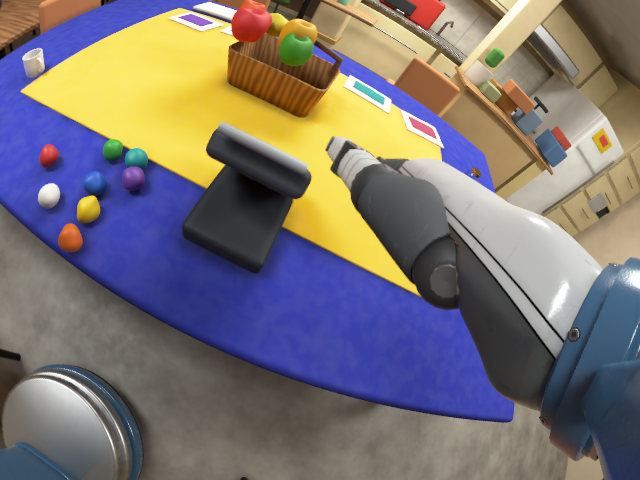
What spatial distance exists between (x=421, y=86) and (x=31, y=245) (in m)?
2.713

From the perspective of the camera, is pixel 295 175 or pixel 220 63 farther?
pixel 220 63

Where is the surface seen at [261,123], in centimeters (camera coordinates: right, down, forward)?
(-19.0, -37.9, 83.8)

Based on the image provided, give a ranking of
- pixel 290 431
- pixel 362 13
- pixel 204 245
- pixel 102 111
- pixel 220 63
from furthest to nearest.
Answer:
pixel 362 13, pixel 290 431, pixel 220 63, pixel 102 111, pixel 204 245

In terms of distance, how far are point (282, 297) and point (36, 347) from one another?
126.2 centimetres

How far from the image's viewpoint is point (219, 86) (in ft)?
2.780

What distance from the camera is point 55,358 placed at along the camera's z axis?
756 millimetres

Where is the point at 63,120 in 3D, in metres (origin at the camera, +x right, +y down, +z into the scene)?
(-0.782, -0.364, 0.534)

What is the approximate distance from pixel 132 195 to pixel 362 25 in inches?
138.17

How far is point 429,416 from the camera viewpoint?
4.575ft

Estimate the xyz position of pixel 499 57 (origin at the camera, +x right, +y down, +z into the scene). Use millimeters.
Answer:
(1711, -1740, 1861)

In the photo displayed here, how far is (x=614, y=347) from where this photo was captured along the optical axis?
0.034 m

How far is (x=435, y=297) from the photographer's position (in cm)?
9.7

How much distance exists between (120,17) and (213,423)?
205.9cm

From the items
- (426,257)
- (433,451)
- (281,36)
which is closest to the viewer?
(426,257)

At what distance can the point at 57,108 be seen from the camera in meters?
0.528

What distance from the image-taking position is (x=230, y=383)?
1092 mm

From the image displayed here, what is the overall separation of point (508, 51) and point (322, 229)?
9.443 ft

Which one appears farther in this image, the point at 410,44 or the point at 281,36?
the point at 410,44

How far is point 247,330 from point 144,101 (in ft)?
2.489

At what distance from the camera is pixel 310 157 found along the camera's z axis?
85.4 cm

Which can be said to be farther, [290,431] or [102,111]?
[290,431]

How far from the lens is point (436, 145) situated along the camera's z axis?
1320 millimetres
